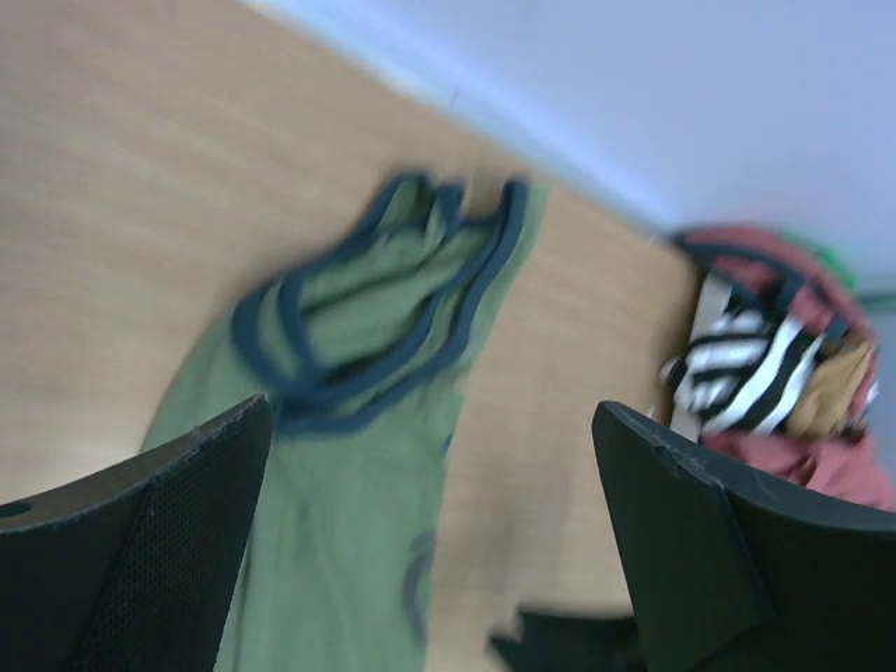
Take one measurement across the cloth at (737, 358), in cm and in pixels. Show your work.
Actual size ≈ 11.5 cm
Edge pixels: (708, 329), (790, 411)
Size in the image = √((790 − 708)² + (411 − 329)²) = 116 px
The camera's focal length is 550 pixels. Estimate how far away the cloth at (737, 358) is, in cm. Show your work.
Distance = focal length × actual size ÷ size in the image = 550 × 11.5 ÷ 116 = 54.5 cm
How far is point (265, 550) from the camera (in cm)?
34.7
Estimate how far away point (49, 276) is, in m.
0.292
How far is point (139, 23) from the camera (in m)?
0.324
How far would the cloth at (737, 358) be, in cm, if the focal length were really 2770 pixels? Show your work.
Distance = focal length × actual size ÷ size in the image = 2770 × 11.5 ÷ 116 = 274.6 cm
